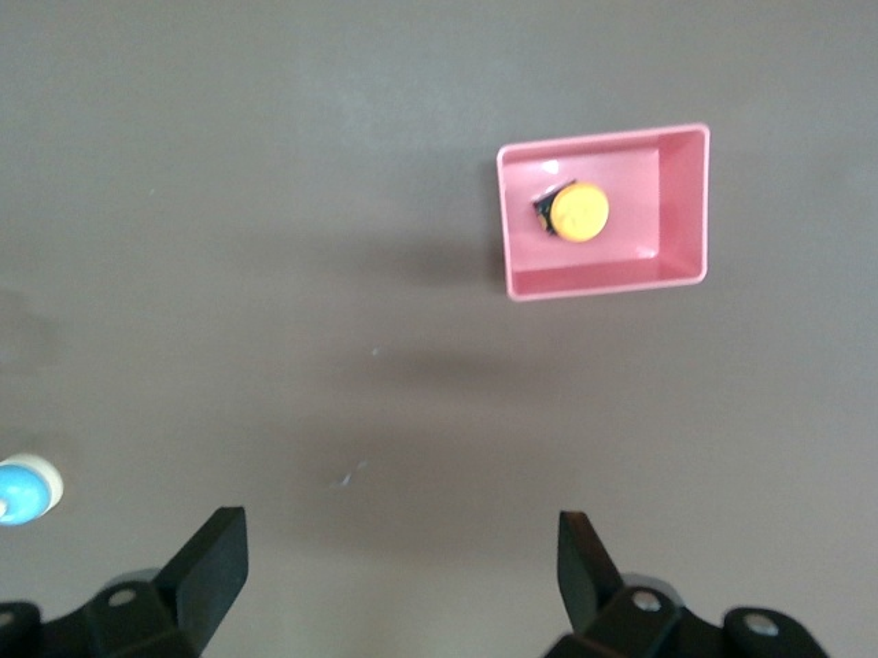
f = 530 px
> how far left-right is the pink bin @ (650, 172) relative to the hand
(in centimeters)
18.2 centimeters right
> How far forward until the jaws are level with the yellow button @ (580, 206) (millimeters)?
210 millimeters
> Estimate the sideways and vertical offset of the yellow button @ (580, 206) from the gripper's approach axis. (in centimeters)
10.7 centimeters right, 12.1 centimeters up
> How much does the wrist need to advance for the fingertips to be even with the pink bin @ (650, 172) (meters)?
0.283 meters
